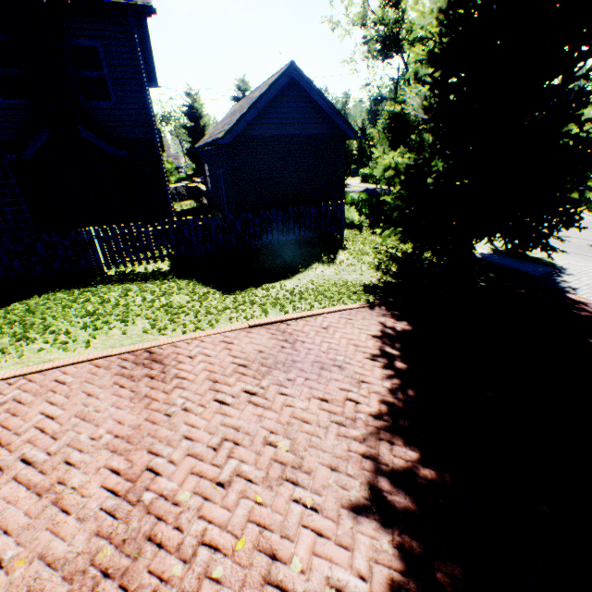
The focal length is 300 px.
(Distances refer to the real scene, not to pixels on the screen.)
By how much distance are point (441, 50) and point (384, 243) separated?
5.99m

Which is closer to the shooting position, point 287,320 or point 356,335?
point 356,335

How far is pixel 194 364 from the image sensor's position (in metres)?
5.02

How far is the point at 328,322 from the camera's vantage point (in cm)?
656

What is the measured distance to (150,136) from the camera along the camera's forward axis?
1025 centimetres

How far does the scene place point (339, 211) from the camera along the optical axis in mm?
10773

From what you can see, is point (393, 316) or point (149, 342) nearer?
point (149, 342)

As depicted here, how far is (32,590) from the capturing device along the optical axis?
2.38 metres

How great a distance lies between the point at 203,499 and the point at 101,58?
12148 millimetres

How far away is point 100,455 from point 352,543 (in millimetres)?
2948

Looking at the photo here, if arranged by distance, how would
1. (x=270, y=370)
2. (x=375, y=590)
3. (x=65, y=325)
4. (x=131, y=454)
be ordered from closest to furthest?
(x=375, y=590) < (x=131, y=454) < (x=270, y=370) < (x=65, y=325)

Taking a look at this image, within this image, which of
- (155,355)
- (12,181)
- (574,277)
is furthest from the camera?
(574,277)

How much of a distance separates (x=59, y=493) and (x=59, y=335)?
12.1ft

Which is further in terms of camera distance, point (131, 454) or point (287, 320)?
point (287, 320)

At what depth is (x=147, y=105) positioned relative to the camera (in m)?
9.91

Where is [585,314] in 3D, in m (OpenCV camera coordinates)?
(7.62, 0.50, 7.77)

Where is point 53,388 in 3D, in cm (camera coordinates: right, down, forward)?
(-371, 141, 452)

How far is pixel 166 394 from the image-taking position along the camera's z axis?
439 centimetres

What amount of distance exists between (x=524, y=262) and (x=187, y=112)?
115 feet

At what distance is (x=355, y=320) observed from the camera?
6.69 metres

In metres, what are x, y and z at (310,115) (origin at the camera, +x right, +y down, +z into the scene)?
(0.58, -7.29, 11.94)

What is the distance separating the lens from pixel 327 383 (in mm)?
4695

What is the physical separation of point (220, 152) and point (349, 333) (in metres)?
10.5
